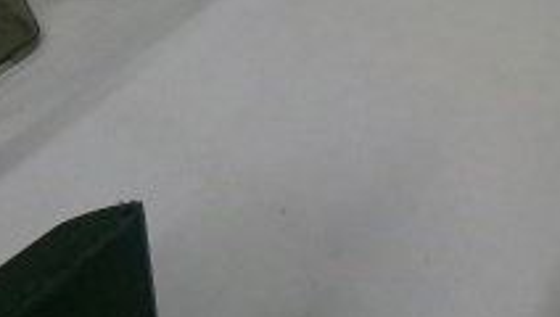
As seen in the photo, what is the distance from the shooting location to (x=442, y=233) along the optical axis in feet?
0.444

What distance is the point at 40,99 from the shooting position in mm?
173

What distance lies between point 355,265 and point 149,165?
60mm

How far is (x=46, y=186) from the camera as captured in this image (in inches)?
6.03

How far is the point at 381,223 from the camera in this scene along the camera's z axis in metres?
0.139

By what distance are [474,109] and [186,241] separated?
87mm

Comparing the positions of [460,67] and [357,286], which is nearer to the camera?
[357,286]

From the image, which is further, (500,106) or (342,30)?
(342,30)

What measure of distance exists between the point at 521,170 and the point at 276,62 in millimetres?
80

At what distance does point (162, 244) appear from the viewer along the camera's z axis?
0.139 metres

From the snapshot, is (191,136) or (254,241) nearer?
(254,241)

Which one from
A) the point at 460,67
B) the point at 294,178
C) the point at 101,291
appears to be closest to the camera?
the point at 101,291

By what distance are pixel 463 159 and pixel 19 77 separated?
12.8 cm

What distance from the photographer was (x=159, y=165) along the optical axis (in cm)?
15.5

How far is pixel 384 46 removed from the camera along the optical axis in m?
0.180

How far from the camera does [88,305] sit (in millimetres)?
75

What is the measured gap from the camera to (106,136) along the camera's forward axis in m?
0.163

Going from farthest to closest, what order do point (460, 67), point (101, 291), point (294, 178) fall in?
point (460, 67), point (294, 178), point (101, 291)

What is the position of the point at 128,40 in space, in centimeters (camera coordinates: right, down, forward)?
(-4.5, -3.6, 18.7)

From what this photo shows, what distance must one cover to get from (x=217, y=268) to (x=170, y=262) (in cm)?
1.1

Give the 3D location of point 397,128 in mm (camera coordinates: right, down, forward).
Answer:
(33, -8, 158)

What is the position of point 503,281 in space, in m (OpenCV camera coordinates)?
(0.052, 0.029, 0.126)
